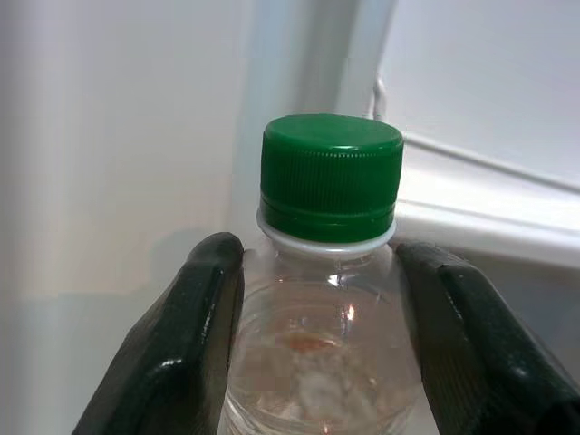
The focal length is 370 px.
how far away is pixel (168, 164) from the camera in this shot
[A] 41 millimeters [B] 82 millimeters [C] 162 millimeters [D] 319 millimeters
C
Please report the distance between the lens and pixel (81, 101).
[A] 292 millimeters [B] 74 millimeters [C] 579 millimeters [D] 147 millimeters
D
Estimate the distance between the camera and pixel (323, 166).
[A] 37 millimeters [B] 68 millimeters
B
So how far away from us is pixel (68, 75) in this picture?
[A] 251 millimeters [B] 143 millimeters [C] 81 millimeters
B
Give me the depth of the green cap @ (332, 175).
[A] 145 millimeters [B] 309 millimeters [C] 657 millimeters [D] 68 millimeters
D
